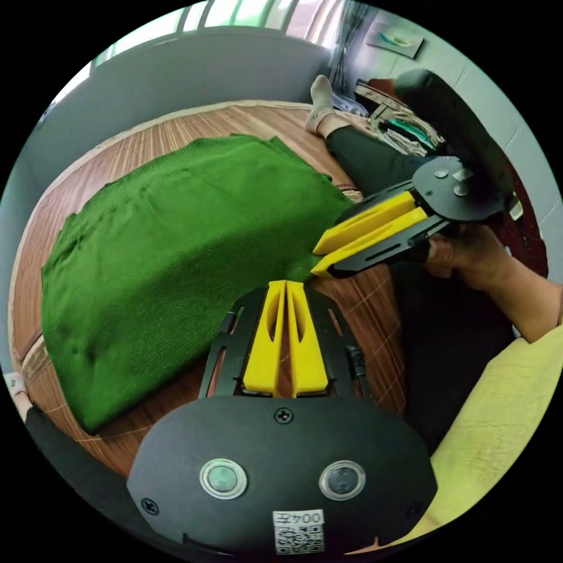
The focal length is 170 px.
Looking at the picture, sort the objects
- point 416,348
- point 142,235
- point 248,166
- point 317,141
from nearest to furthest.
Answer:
point 142,235, point 416,348, point 248,166, point 317,141

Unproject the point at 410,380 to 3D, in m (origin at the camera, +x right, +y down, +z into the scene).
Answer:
(0.197, 0.145, 0.185)

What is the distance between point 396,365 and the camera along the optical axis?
203 mm

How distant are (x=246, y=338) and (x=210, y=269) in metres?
0.112

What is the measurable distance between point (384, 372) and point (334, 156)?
0.501 meters

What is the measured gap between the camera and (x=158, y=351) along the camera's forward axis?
13.2 centimetres

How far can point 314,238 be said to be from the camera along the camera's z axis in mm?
211

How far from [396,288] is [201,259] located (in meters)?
0.294

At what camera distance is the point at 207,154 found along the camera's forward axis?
9.60 inches

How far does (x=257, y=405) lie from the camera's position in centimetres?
4.8

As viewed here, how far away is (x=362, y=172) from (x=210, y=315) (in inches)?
16.11

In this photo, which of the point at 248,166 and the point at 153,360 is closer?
the point at 153,360

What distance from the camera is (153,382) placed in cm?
12.1

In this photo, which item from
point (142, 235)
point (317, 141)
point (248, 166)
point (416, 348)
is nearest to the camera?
point (142, 235)

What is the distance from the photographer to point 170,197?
0.615ft

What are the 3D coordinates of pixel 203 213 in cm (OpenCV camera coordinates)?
(-10.3, -9.5, 18.9)

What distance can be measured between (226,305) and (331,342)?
11.4cm

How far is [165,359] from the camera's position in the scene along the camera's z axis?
13.2 cm

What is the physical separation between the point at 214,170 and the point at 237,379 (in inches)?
11.64

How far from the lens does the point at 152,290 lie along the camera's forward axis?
5.82 inches

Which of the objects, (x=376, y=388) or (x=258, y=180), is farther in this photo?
(x=258, y=180)

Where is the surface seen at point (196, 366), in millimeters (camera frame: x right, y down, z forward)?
(-87, 80, 141)

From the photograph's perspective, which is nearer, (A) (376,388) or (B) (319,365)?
(B) (319,365)
